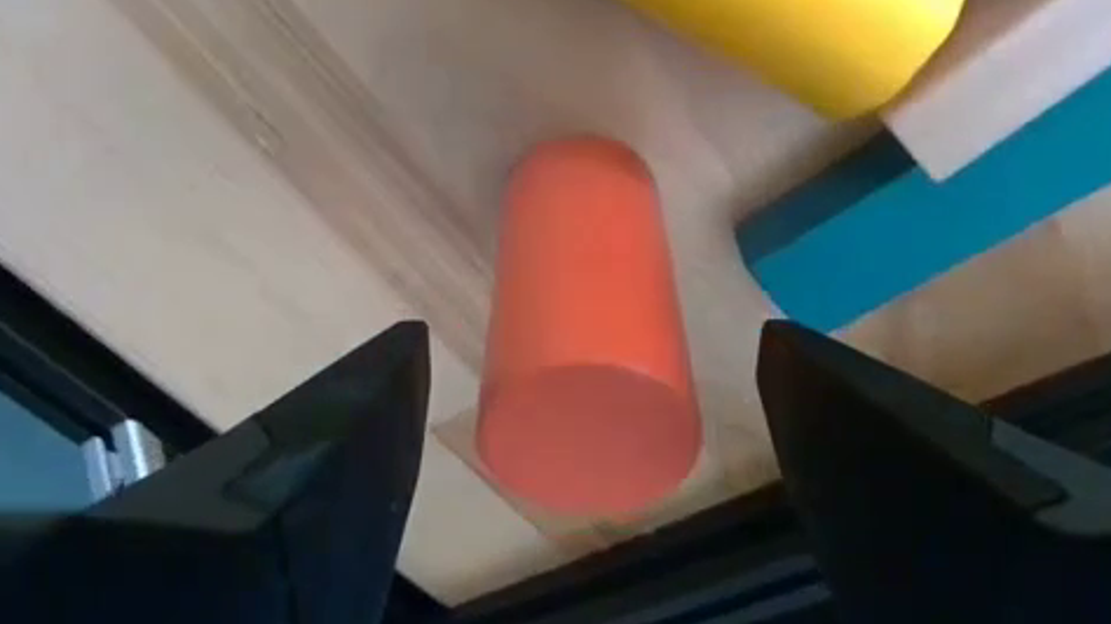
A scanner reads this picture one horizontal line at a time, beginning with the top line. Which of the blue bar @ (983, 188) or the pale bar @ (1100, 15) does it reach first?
the pale bar
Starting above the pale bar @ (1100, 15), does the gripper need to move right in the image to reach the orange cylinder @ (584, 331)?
no
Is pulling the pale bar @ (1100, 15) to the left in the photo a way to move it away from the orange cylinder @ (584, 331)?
no
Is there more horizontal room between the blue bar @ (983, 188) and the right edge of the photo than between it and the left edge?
no
